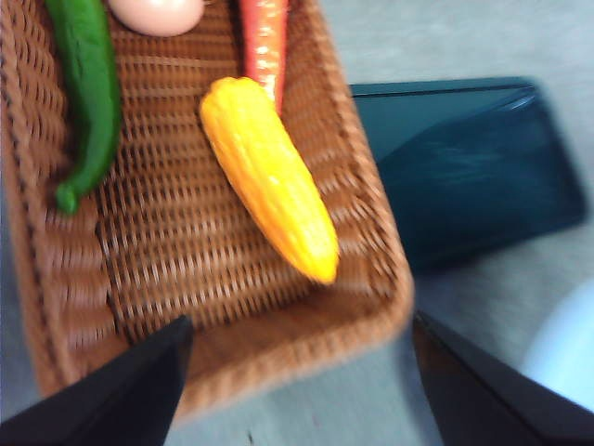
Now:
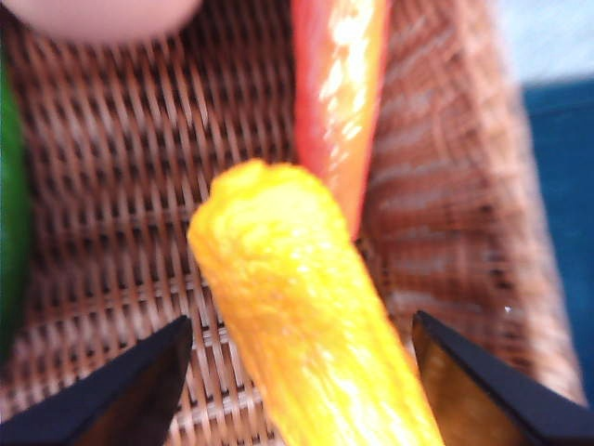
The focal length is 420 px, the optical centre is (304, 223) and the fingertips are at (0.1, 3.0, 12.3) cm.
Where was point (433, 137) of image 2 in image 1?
[308, 80]
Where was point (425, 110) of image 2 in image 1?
[303, 69]
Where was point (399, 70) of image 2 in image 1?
[291, 54]
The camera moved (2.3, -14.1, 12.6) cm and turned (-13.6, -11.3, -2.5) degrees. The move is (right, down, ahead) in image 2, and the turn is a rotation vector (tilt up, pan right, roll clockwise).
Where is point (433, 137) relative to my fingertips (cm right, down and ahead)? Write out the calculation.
Match in image 1: (308, 80)
Lens distortion: small
With the camera's turn undone = (308, 80) rotated by (13.6, 11.3, 2.5) degrees = (408, -47)
Disparity in y = -47 - 137 = -184 px
Pixels from centre = -47 - 223 = -270 px
Depth = (focal length * move down - pixels from centre * move ahead) / disparity = (420 * (-14.1) - (-270) * 12.6) / (-184) = (-5922 - (-3402)) / (-184) = -2520 / (-184) = 13.7 cm
Right of the camera = (x - centre x) * depth / focal length = (433 - 304) * 13.7 / 420 = 4.2 cm
Down from the camera = (y - centre y) * depth / focal length = (137 - 223) * 13.7 / 420 = -2.8 cm
From the fingertips = (right, down, depth) - fingertips = (4.2, -2.8, 13.7) - (0.1, 3.0, 12.3) = (4.1, -5.8, 1.4) cm
Between the fingers? no
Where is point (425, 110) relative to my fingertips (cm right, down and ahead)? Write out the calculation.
Match in image 1: (303, 69)
Lens distortion: small
With the camera's turn undone = (303, 69) rotated by (13.6, 11.3, 2.5) degrees = (403, -61)
Disparity in y = -61 - 110 = -171 px
Pixels from centre = -61 - 223 = -284 px
Depth = (focal length * move down - pixels from centre * move ahead) / disparity = (420 * (-14.1) - (-284) * 12.6) / (-171) = (-5922 - (-3578.4)) / (-171) = -2343.6 / (-171) = 13.7 cm
Right of the camera = (x - centre x) * depth / focal length = (425 - 304) * 13.7 / 420 = 3.9 cm
Down from the camera = (y - centre y) * depth / focal length = (110 - 223) * 13.7 / 420 = -3.7 cm
From the fingertips = (right, down, depth) - fingertips = (3.9, -3.7, 13.7) - (0.1, 3.0, 12.3) = (3.8, -6.7, 1.4) cm
Between the fingers? no
